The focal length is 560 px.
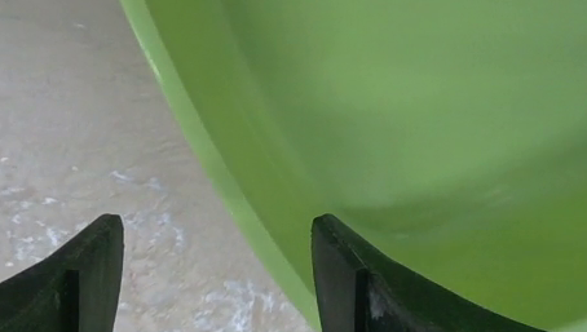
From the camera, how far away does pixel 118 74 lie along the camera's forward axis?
26.1cm

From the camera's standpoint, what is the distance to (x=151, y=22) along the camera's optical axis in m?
0.18

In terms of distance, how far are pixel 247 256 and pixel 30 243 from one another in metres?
0.11

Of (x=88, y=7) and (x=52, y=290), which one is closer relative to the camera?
(x=52, y=290)

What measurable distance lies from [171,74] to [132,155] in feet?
0.32

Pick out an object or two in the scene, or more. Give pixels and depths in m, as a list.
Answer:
- green tub (440, 43): 0.265 m

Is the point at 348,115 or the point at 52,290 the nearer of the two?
the point at 52,290

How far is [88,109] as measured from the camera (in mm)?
262

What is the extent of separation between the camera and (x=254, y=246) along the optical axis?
19.6cm

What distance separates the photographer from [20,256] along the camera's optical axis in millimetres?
271

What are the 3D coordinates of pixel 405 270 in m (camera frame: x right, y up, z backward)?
(0.020, -0.019, -0.106)

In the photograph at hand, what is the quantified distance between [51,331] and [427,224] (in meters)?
0.22

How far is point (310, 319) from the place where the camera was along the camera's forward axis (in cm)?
20.6

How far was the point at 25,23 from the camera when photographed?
0.25 meters

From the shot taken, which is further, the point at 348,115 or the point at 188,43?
the point at 348,115

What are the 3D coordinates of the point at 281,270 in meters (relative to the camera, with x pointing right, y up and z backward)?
(-0.005, -0.037, -0.199)

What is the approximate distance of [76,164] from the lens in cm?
26.6

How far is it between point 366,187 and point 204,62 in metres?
0.10
